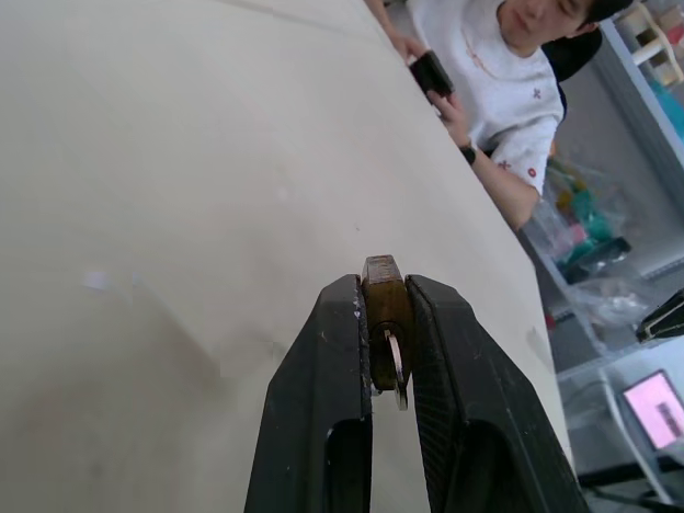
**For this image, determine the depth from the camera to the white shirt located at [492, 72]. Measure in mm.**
It's 908 mm away.

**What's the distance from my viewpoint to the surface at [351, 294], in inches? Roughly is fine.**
Looks like 3 in.

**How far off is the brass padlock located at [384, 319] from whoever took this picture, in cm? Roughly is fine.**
The depth is 9 cm.

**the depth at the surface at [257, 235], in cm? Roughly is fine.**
It's 16 cm away.

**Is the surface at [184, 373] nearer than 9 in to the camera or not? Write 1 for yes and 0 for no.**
1

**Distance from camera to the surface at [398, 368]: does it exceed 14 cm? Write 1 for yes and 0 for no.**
0

